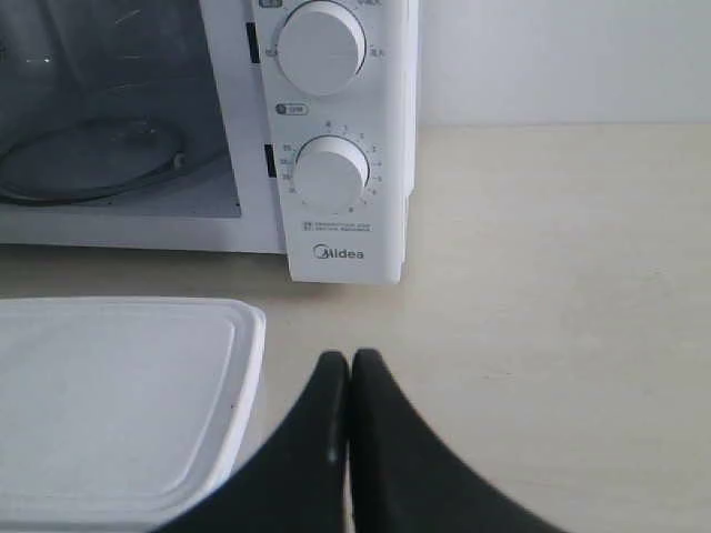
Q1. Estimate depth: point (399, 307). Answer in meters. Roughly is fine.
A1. 0.40m

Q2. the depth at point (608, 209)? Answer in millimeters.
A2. 494mm

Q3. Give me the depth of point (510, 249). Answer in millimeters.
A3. 452mm

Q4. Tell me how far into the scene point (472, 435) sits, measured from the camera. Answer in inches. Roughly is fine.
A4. 12in

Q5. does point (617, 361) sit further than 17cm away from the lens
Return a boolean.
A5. True

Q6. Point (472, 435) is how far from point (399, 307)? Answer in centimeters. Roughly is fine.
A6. 12cm

